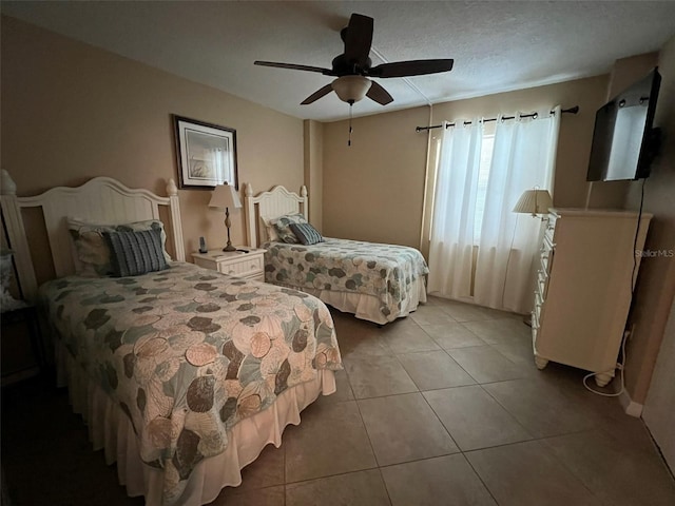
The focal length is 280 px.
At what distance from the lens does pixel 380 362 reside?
2.18 metres

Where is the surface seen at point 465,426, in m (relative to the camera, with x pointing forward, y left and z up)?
(1.57, -0.73, -0.99)

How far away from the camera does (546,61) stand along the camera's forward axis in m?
2.22

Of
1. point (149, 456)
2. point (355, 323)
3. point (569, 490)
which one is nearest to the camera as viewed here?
point (149, 456)

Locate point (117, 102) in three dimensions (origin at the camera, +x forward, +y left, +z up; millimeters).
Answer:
(2162, 1723, 1178)

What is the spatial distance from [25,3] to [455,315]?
399 centimetres

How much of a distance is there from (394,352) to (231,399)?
1.51m

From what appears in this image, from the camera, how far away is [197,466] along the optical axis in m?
1.05

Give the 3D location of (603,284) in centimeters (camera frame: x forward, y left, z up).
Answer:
(180, -174, -20)

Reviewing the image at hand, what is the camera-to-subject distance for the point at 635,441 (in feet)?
4.84

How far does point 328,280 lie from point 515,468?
1.99m

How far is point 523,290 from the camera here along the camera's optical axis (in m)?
2.98

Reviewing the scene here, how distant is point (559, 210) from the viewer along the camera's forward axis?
6.27ft

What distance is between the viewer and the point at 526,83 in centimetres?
269

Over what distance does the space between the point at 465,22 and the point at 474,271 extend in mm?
2473

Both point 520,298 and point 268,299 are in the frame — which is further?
point 520,298

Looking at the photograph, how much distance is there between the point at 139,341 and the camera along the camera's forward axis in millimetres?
1094

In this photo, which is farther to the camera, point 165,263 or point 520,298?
point 520,298

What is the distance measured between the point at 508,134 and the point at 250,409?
3.35 m

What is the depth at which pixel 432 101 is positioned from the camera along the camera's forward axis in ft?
10.6

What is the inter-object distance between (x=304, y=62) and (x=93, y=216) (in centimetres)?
202

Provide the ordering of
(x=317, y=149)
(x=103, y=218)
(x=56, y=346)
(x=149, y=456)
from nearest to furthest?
1. (x=149, y=456)
2. (x=56, y=346)
3. (x=103, y=218)
4. (x=317, y=149)

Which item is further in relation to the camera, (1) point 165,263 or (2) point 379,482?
(1) point 165,263
